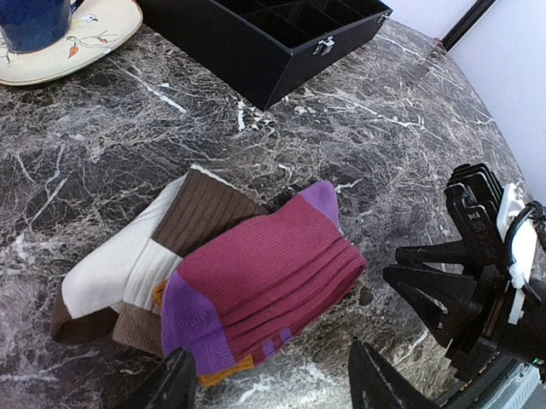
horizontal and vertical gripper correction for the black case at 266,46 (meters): 0.002 left, 0.117 up
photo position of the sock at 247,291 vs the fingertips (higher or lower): higher
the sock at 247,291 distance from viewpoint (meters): 0.179
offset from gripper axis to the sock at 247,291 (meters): 0.014 left, 0.038 down
